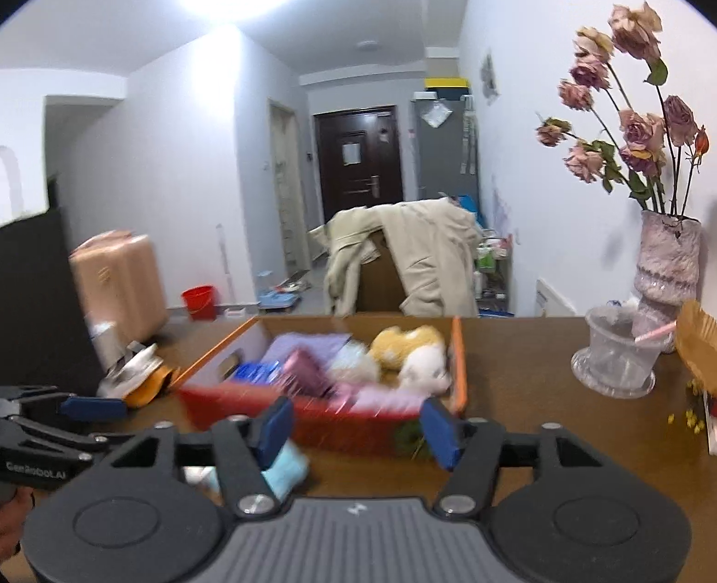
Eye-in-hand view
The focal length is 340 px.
- Can you see whether the surface at (152, 373) or the surface at (275, 142) is farther from the camera? Tell me briefly.
- The more distant is the surface at (275, 142).
- Can you see whether the surface at (377, 57) or the surface at (593, 209) is farther from the camera? Tell me briefly.
- The more distant is the surface at (377, 57).
- At what distance from the camera does the surface at (226, 149) appear, in metres? No need to be exact. Tell me briefly.
- Close to 2.5 m.
- Give the depth of the surface at (176, 223) relative to the camera. Report lengths in metres. No need to be exact. Tell me briefly.
- It's roughly 2.8 m from the lens.
- How far does the surface at (145, 143) lie from the point of view of this shot, in metres? No need to be exact. Tell me briefly.
- It's 2.6 m away.
